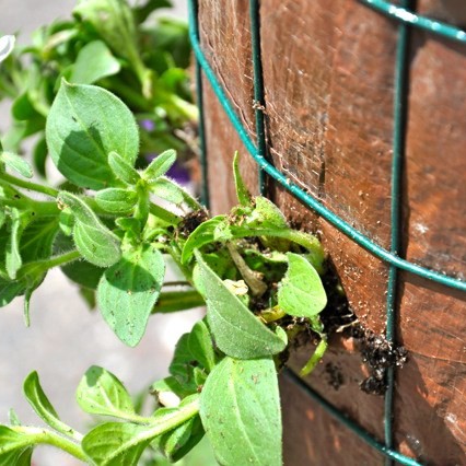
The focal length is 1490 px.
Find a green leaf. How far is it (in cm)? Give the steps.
Pixel: (90, 134)
Opposite edges: (81, 85), (100, 188)
Size in the image = √((100 − 81)² + (188 − 85)²) = 105 px
Physical size ≈ 4.6 cm
Depth = focal length × physical size / size in the image = 1490 × 4.6 / 105 = 65.3 cm
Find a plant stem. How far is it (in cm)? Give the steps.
Pixel: (294, 239)
Opposite edges: (235, 229), (324, 254)
Size in the image = √((324 − 235)² + (254 − 229)²) = 92 px
Physical size ≈ 3.9 cm
Depth = focal length × physical size / size in the image = 1490 × 3.9 / 92 = 63.2 cm
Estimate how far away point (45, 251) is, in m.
0.68
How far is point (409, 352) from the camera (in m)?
0.62
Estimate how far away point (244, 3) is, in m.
0.61
